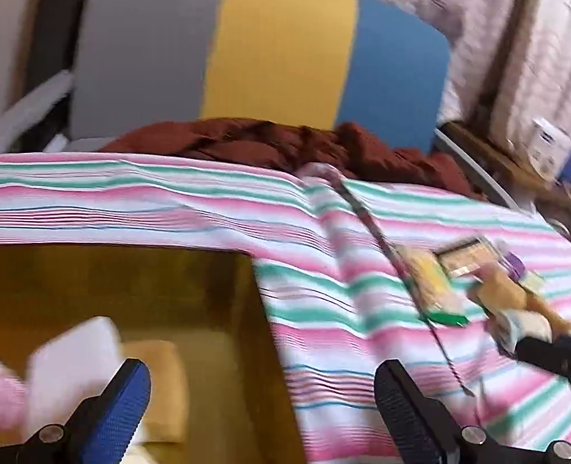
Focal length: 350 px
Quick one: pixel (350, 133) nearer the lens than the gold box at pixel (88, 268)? no
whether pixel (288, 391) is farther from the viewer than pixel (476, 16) no
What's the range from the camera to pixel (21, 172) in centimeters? Approximately 34.0 centimeters.
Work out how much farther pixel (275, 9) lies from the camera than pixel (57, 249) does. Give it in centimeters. That's about 58.5 centimeters.
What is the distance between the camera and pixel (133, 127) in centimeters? Around 85.3 centimeters.
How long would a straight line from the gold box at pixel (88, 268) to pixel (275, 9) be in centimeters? About 85.2 centimeters apart.
